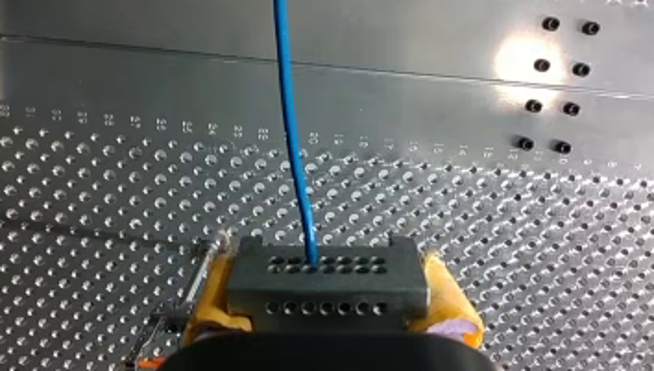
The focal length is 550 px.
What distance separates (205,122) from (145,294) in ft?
0.53

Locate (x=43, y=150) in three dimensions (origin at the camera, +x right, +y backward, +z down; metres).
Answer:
(-0.223, -0.438, -0.028)

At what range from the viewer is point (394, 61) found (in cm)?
42.4

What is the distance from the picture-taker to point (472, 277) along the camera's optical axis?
1.568ft

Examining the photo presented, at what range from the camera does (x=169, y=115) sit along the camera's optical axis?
432 millimetres

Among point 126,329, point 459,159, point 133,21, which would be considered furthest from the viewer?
point 126,329

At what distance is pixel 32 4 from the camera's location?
16.02 inches

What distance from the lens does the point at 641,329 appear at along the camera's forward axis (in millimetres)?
497

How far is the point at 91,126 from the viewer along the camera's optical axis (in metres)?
0.43

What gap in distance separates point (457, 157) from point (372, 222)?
0.283 ft

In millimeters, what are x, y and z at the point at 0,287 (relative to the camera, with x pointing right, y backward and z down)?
(-279, -471, 87)

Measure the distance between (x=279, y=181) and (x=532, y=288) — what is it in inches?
9.33

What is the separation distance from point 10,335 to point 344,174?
328 millimetres

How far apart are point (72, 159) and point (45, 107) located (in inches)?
1.72

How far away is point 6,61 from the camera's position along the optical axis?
418mm

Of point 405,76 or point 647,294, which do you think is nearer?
point 405,76

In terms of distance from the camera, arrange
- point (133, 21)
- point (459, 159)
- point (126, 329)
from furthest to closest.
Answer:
point (126, 329) > point (459, 159) > point (133, 21)

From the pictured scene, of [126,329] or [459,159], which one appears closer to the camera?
[459,159]

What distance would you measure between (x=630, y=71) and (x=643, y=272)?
173mm

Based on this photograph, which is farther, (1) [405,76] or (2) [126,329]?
(2) [126,329]

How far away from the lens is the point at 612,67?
429mm

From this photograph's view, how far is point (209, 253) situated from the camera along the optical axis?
45.5 cm

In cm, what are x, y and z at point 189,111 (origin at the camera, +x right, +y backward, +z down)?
(-10.7, -43.2, -5.7)
